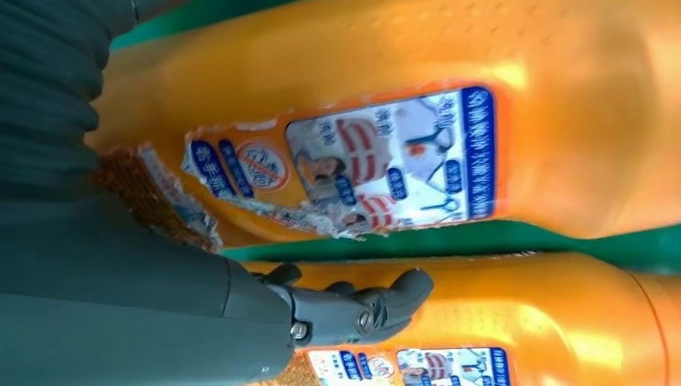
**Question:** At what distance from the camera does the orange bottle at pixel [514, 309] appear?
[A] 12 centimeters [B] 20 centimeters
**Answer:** B

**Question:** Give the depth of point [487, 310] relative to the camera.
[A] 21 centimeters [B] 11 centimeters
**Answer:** A

